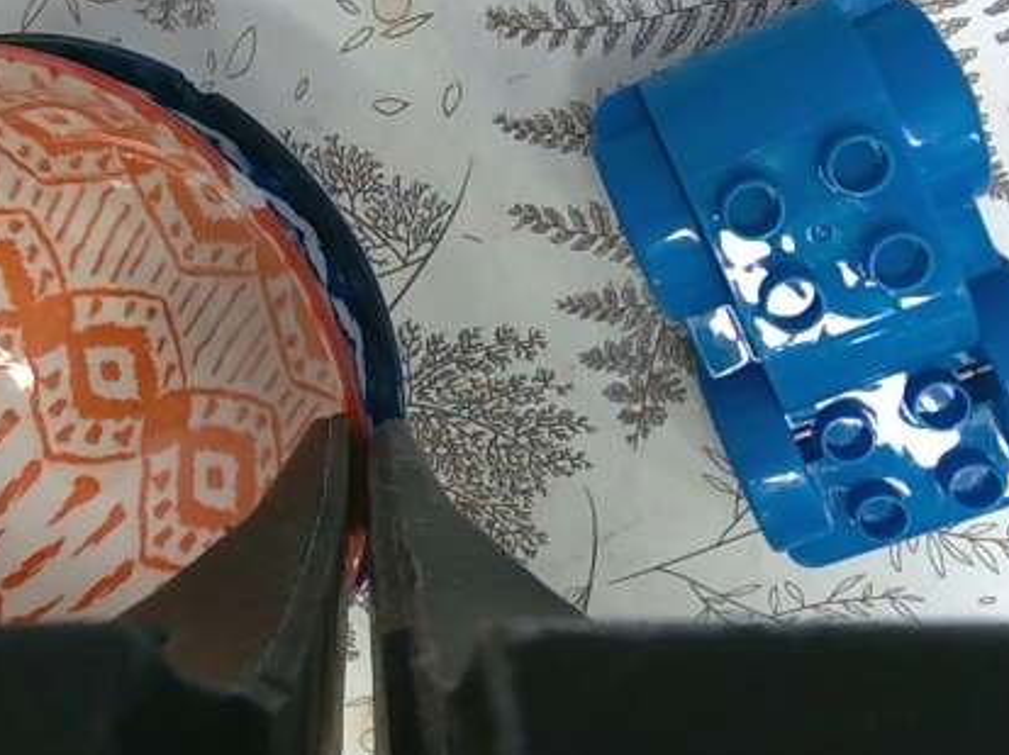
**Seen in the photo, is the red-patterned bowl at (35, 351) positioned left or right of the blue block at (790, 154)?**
left

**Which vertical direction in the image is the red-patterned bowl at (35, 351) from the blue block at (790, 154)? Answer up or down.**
down

